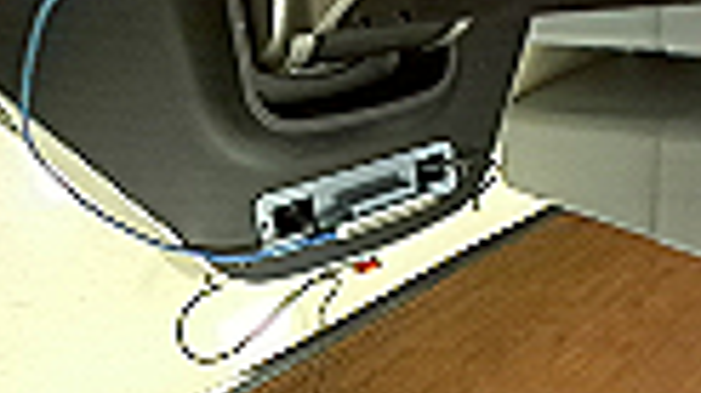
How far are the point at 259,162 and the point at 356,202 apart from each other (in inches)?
3.99

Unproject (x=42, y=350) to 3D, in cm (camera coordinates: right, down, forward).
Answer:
(-40.9, 20.6, 69.2)

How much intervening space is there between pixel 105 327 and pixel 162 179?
17.34 inches

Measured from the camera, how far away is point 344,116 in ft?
1.422

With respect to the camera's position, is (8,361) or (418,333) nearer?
(8,361)

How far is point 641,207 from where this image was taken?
0.845 metres

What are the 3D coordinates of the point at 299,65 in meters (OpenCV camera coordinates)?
(-0.037, -0.094, 0.375)

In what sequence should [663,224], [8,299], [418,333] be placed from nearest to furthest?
[8,299] → [663,224] → [418,333]

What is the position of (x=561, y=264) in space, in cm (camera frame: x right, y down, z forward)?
(53.2, 17.3, 128.5)

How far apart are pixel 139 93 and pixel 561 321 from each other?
125.8 cm

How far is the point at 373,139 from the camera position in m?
0.487

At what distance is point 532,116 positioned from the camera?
992 millimetres

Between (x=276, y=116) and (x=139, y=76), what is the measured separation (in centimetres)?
9.9

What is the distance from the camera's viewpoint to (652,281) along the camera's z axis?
1.562 m

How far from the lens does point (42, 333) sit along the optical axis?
0.687 metres

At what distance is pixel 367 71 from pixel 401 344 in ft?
2.236

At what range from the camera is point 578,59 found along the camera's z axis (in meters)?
1.135

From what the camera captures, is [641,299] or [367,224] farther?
[641,299]

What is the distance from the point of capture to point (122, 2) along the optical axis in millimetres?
360

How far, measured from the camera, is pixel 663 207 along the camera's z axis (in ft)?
2.654

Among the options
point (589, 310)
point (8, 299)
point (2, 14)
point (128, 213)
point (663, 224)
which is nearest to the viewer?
point (2, 14)

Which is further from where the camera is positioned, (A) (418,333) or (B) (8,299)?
(A) (418,333)

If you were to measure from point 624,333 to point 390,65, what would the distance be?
1.384m
